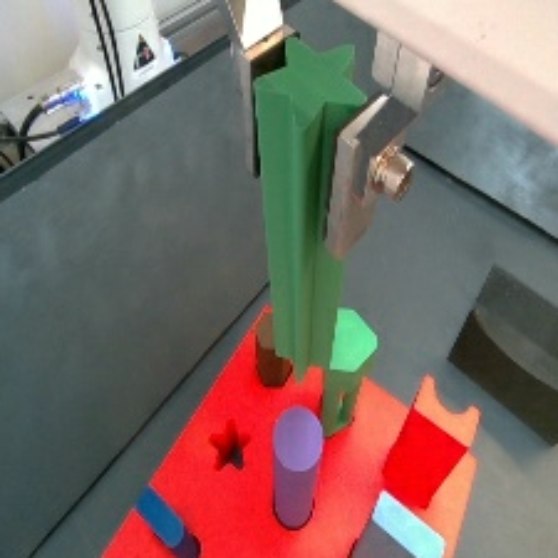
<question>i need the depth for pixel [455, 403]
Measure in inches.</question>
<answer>16.6 inches</answer>
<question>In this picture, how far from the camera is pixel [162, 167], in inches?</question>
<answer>16.5 inches</answer>
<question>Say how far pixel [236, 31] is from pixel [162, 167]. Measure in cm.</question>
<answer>31.9 centimeters</answer>
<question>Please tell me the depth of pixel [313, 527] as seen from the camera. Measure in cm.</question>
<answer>31.7 centimeters</answer>
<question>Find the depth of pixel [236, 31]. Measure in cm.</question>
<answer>12.2 centimeters</answer>
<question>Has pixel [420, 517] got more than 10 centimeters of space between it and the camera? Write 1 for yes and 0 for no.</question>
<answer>1</answer>
